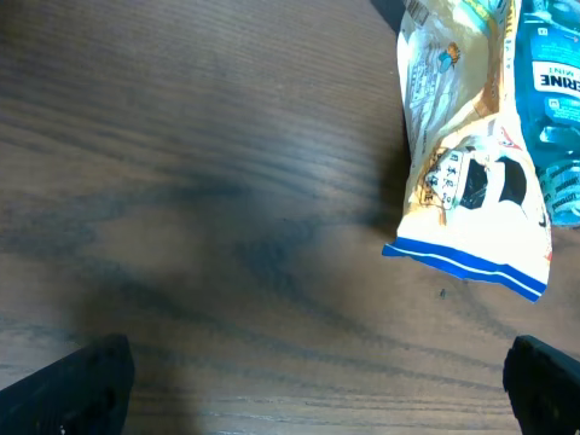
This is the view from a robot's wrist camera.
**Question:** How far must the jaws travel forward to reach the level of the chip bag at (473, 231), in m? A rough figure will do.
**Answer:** 0.09 meters

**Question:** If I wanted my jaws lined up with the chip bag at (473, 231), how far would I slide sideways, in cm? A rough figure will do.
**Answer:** 7 centimeters to the right

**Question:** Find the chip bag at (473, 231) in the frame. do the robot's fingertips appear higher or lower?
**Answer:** lower

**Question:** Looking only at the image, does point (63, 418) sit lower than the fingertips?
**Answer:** yes

